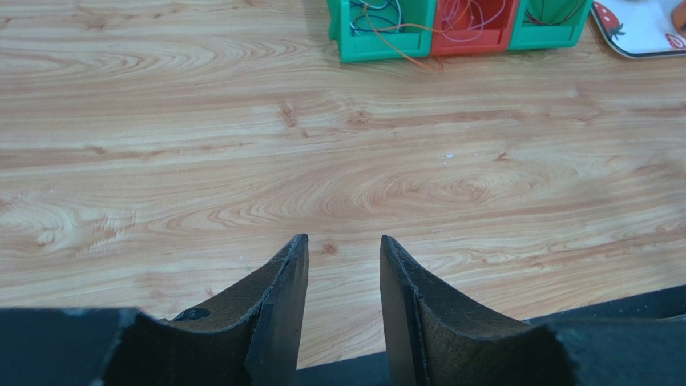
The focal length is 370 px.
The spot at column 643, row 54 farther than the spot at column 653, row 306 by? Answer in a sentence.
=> The spot at column 643, row 54 is farther from the camera than the spot at column 653, row 306 by 13.0 cm.
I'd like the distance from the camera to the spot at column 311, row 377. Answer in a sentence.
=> From the viewpoint of this photo, the spot at column 311, row 377 is 36.7 cm away.
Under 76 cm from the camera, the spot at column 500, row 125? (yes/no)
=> yes
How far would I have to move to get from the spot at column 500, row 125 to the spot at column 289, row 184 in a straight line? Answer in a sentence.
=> The direct distance between the spot at column 500, row 125 and the spot at column 289, row 184 works out to 30.1 cm.
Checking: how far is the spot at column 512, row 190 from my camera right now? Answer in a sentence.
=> Looking through the camera, the spot at column 512, row 190 is about 47.8 cm away.
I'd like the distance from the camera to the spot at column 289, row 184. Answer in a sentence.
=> The depth of the spot at column 289, row 184 is 42.7 cm.
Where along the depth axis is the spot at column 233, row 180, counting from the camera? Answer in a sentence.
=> The distance between the lens and the spot at column 233, row 180 is 41.7 cm.
